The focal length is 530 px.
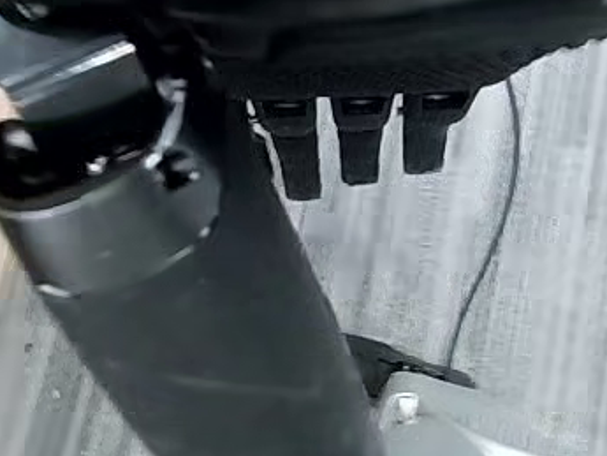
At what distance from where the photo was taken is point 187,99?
0.072 m

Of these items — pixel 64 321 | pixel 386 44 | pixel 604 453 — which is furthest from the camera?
pixel 604 453

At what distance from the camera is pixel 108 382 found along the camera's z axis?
9.6cm

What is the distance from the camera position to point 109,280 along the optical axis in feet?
0.251

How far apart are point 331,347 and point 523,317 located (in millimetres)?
510

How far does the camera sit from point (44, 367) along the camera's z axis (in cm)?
59.8

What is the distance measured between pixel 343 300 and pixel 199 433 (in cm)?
48.0

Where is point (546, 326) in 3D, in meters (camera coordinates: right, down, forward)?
(0.255, 0.105, 0.561)

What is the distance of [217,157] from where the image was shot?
0.077m

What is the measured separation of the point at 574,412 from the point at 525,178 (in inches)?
9.78

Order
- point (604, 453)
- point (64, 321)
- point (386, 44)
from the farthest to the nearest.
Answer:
point (604, 453) > point (64, 321) > point (386, 44)

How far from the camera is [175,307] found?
0.270 feet

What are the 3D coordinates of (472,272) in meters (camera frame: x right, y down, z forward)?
(0.179, 0.048, 0.567)

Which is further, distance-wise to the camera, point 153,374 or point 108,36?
point 153,374

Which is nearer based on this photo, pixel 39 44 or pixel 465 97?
pixel 39 44

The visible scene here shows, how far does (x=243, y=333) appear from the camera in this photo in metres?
0.091

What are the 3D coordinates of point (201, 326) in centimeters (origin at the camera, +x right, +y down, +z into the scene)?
(-1.7, 1.6, 8.6)

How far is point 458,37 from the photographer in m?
0.061

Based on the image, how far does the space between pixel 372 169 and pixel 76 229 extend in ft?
0.258

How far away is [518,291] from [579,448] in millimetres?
167

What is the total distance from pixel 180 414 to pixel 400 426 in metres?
0.175

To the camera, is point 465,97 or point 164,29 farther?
point 465,97

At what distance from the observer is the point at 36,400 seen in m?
0.593
